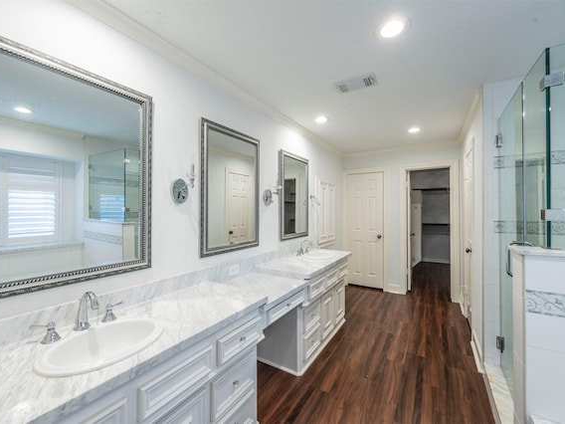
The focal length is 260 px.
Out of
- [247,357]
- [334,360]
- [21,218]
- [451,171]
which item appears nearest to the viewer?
[21,218]

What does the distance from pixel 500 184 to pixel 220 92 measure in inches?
96.9

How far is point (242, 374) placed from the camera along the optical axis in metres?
1.52

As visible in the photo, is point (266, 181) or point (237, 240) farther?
point (266, 181)

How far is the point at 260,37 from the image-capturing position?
5.41 ft

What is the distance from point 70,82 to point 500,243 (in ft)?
10.4

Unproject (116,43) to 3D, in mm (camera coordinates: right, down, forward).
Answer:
(-951, -965, 1470)

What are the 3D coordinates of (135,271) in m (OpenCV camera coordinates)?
(-0.88, 0.35, 1.54)

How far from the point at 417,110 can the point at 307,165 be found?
1.41m

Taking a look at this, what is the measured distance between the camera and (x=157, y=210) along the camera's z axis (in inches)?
65.9

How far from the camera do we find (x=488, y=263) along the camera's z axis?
7.62ft

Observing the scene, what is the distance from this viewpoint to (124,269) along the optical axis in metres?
1.48

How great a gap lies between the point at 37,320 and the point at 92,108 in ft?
3.53

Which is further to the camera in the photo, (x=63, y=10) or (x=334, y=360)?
(x=334, y=360)

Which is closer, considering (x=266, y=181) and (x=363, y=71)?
(x=363, y=71)

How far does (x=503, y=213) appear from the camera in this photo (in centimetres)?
224

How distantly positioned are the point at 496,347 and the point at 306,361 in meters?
1.58

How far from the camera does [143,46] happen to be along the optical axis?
1598 mm

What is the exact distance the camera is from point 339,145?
171 inches

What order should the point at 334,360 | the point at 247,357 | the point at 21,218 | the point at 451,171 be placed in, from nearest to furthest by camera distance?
the point at 21,218
the point at 247,357
the point at 334,360
the point at 451,171

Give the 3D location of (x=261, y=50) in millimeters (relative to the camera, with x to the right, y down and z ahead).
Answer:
(-149, -1098, 1783)

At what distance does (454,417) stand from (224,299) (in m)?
1.76

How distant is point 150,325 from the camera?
129 cm
